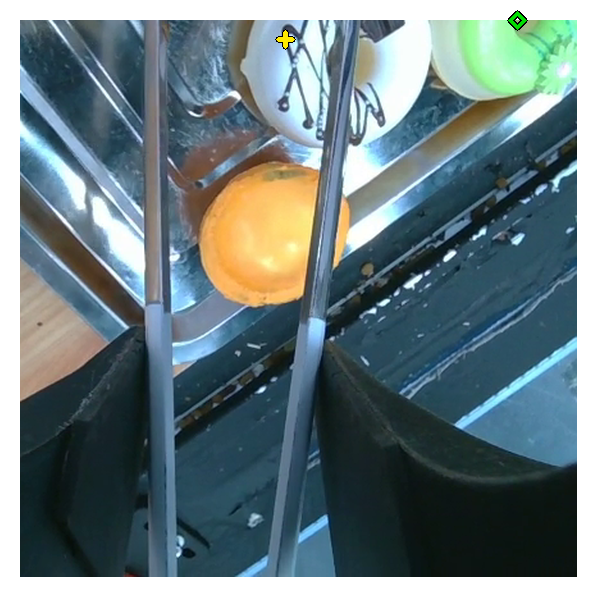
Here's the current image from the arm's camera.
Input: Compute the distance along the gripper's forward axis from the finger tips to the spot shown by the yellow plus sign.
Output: Along the gripper's pointing direction, the spot shown by the yellow plus sign lies ahead of the fingertips by 3.8 inches.
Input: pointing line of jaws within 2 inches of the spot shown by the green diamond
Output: No.
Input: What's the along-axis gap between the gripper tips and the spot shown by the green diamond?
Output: Moving straight along its axis, the tool tip reaches the level of the spot shown by the green diamond after 5.1 inches.
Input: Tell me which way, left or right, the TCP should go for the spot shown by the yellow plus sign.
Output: In this image, the spot shown by the yellow plus sign sits on the gripper's right.
